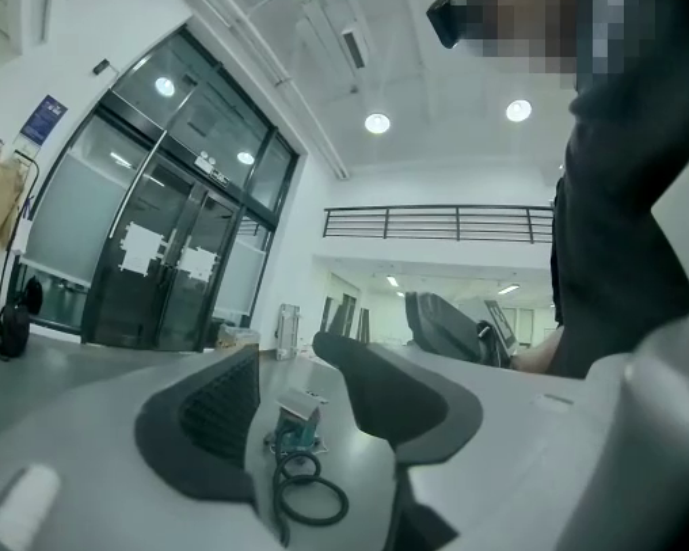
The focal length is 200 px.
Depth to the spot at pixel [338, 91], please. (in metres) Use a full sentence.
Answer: Measured from the camera, the spot at pixel [338, 91] is 2.92 metres away.
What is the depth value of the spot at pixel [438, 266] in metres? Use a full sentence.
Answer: The distance between the lens and the spot at pixel [438, 266] is 3.68 metres.
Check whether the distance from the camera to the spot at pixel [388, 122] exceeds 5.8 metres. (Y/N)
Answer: N
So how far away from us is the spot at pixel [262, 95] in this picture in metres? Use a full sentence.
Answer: From the lens, the spot at pixel [262, 95] is about 2.57 metres away.
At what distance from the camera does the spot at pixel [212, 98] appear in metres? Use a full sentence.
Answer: The scene depth at the spot at pixel [212, 98] is 2.03 metres.
